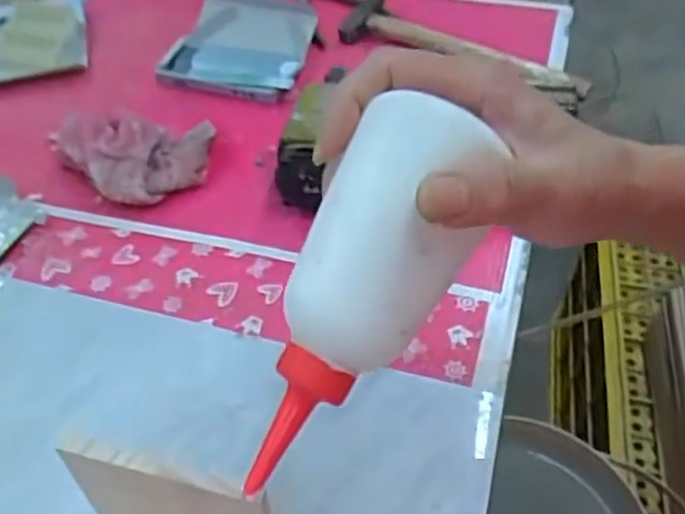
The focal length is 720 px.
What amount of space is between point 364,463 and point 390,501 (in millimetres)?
27

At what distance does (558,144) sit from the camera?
0.274 meters

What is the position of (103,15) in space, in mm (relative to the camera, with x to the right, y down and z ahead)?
(-267, -269, 798)

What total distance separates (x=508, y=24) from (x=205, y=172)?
416 mm

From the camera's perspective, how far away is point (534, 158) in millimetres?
264

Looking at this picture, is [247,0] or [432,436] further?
[247,0]

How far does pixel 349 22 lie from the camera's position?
2.408ft

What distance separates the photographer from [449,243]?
0.257 m

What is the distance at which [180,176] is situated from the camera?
0.579 m

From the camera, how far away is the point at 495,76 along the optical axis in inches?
11.22

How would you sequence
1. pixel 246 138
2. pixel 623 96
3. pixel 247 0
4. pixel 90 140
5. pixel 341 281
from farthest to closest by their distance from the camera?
pixel 623 96, pixel 247 0, pixel 246 138, pixel 90 140, pixel 341 281

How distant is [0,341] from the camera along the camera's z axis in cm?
46.0

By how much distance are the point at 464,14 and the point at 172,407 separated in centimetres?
57.9

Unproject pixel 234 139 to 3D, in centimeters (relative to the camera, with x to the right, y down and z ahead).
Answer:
(-9.5, -10.3, 63.2)

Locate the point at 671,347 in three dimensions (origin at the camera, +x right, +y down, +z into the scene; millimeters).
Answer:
(381, 105, 847)

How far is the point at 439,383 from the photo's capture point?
44.6 cm

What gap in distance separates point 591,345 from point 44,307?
0.765m

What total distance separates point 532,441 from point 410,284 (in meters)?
0.594

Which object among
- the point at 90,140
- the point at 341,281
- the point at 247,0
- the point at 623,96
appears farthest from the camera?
the point at 623,96

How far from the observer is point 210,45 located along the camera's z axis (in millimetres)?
714

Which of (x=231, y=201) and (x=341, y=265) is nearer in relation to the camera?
(x=341, y=265)

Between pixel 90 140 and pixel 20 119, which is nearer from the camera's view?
pixel 90 140

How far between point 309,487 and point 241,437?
0.160 ft
